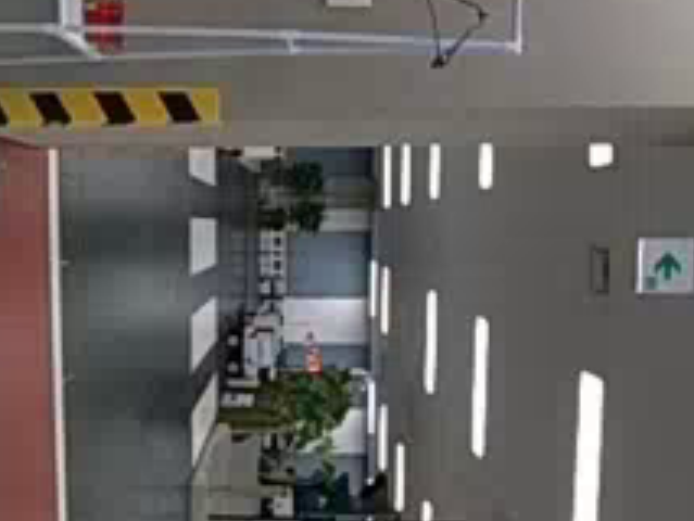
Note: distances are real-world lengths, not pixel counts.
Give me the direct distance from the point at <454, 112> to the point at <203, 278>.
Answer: 5.55 meters.
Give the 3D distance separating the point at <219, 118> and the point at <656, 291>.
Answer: 1.98 meters.
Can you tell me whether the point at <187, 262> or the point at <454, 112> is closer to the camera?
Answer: The point at <454, 112>.
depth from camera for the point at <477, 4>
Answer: 2.01 meters.
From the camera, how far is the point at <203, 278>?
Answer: 7.27 meters.
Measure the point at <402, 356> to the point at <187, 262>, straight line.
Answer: 4.40 meters.
